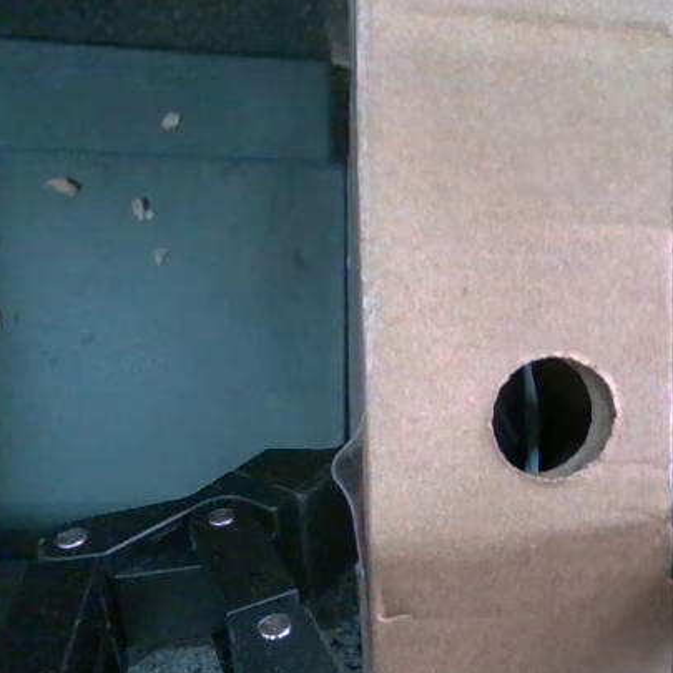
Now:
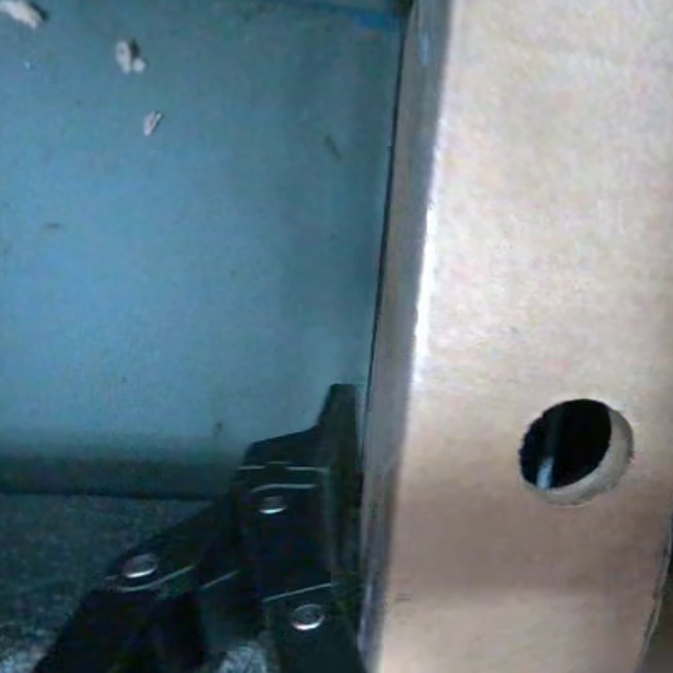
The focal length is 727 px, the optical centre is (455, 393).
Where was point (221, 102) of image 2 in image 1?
[213, 234]
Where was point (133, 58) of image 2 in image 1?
[145, 210]
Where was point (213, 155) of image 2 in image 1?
[209, 274]
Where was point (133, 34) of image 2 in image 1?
[145, 193]
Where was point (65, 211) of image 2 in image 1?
[98, 327]
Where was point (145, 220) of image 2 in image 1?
[159, 328]
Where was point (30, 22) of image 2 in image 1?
[69, 192]
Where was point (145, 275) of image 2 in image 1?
[161, 370]
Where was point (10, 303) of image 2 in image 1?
[58, 402]
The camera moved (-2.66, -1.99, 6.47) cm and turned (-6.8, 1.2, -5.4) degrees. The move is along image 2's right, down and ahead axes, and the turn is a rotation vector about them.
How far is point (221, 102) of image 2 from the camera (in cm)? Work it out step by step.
Same point in image 1: (213, 234)
Lens distortion: small
Without the rotation = (213, 234) rotated by (6.8, -1.2, 5.4) degrees = (208, 115)
Shift in x = 208 - 221 = -13 px
Pixels from centre = 208 - 455 = -247 px
Depth = (focal length · move right - pixels from centre · move ahead) / shift = (727 · (-2.66) - (-247) · 6.47) / (-13) = (-1933.82 - (-1598.09)) / (-13) = -335.73 / (-13) = 25.8 cm
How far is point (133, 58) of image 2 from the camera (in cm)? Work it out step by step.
Same point in image 1: (145, 210)
Lens distortion: small
Without the rotation = (145, 210) rotated by (6.8, -1.2, 5.4) degrees = (137, 82)
Shift in y = 82 - 58 = 24 px
Pixels from centre = 82 - 393 = -311 px
Depth = (focal length · move down - pixels from centre · move ahead) / shift = (727 · (-1.99) - (-311) · 6.47) / 24 = (-1446.73 - (-2012.17)) / 24 = 565.44 / 24 = 23.6 cm
